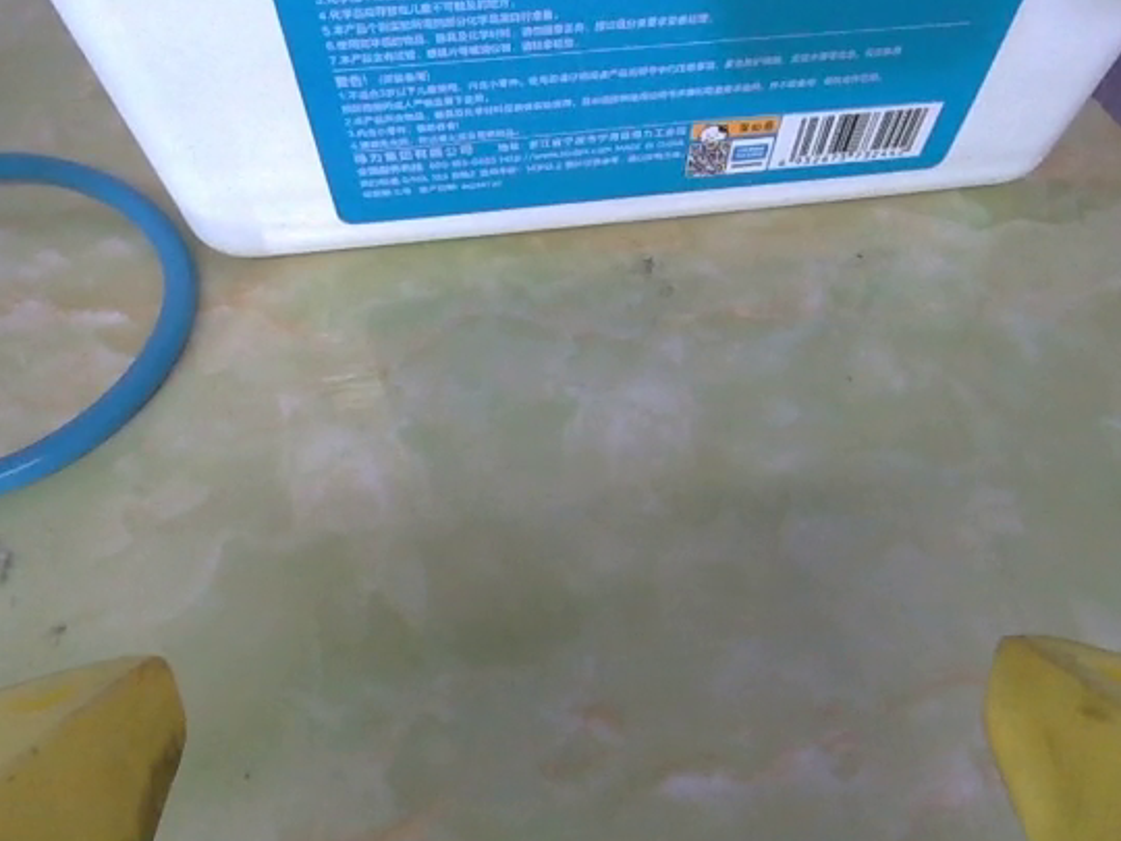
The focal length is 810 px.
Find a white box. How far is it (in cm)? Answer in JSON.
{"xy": [582, 59], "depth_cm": 19.8}
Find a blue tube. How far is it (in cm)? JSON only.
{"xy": [42, 331], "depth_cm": 22.9}
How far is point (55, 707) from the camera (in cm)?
7.8
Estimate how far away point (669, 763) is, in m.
0.162
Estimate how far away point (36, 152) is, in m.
0.279
